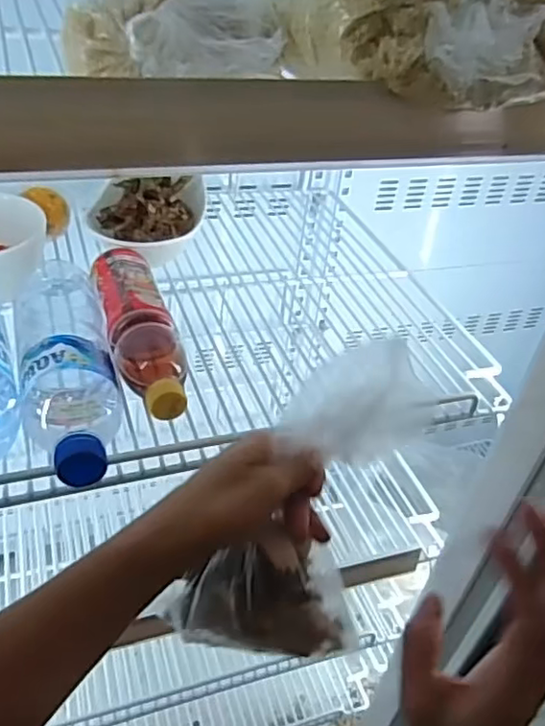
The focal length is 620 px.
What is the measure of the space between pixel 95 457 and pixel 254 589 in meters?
0.128

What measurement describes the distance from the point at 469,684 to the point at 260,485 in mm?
141

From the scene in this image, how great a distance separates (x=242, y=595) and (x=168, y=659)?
43.6cm

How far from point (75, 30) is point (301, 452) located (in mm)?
248

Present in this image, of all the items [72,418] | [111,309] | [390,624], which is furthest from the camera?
[390,624]

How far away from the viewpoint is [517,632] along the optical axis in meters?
0.269

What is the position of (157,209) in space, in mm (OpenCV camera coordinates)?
(-113, -147, 619)

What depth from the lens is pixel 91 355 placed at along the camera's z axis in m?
0.435

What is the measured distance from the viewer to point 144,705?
2.206 ft

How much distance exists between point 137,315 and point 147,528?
0.225m

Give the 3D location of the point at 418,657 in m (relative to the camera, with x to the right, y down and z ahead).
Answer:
(0.073, 0.148, 0.297)

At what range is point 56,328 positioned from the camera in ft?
1.717

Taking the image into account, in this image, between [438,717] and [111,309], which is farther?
[111,309]

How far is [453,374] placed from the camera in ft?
1.854

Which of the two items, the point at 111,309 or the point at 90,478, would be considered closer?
the point at 90,478

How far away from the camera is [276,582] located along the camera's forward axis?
1.189ft

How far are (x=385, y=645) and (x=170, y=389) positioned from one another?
0.529m

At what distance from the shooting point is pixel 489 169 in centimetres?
97.1

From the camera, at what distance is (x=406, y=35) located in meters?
0.315

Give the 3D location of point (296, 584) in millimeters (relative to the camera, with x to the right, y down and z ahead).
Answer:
(14, 137, 366)

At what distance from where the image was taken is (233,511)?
12.80 inches

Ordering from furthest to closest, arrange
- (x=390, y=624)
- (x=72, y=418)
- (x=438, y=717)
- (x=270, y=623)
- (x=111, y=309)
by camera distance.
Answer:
(x=390, y=624)
(x=111, y=309)
(x=72, y=418)
(x=270, y=623)
(x=438, y=717)

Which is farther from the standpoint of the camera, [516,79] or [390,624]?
[390,624]
